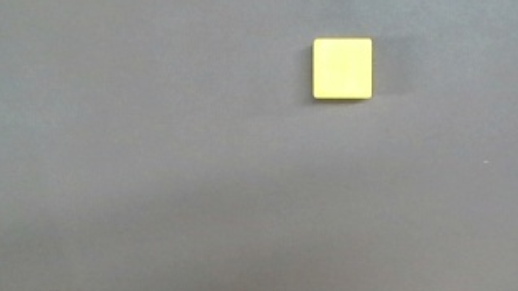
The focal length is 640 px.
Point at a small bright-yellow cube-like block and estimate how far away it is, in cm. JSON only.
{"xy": [342, 74], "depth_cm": 54.8}
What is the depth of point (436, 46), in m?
0.58
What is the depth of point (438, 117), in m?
0.58
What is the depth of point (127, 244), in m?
0.61
